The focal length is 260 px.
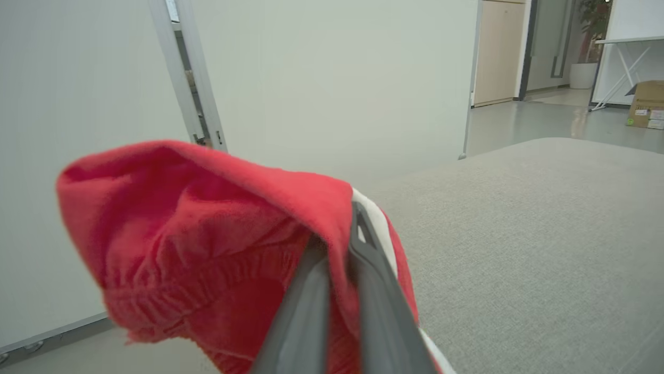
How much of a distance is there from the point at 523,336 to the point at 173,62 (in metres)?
0.807

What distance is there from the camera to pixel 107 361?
0.631m

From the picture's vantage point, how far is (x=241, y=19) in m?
0.635

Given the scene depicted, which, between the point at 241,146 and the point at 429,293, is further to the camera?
the point at 241,146

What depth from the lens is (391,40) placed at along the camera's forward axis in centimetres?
82.4

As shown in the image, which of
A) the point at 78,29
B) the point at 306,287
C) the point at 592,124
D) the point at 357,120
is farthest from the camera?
the point at 592,124

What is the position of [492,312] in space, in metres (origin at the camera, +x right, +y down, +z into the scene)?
(0.176, 0.137, 0.280)

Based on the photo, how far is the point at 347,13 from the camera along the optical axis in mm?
738

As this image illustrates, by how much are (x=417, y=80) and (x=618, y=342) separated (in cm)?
85.7

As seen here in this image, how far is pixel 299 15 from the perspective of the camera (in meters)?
0.687

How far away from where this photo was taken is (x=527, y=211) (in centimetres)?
43.9

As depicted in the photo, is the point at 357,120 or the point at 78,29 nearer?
the point at 78,29

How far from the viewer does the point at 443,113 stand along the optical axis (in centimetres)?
102.2

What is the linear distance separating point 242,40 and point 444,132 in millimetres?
810

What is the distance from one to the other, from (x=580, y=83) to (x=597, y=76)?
135.1 cm

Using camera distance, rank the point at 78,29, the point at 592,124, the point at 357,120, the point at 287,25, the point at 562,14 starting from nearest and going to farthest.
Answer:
the point at 78,29
the point at 287,25
the point at 357,120
the point at 592,124
the point at 562,14

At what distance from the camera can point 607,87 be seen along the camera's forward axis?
8.473ft

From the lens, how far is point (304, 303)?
0.063 m

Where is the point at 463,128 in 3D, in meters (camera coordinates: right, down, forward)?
(0.548, -0.245, 1.082)

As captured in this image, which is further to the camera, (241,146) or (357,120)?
(357,120)

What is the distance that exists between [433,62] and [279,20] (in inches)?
22.13

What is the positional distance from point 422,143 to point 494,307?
82.2 centimetres

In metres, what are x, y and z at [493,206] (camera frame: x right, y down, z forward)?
(0.288, 0.036, 0.461)
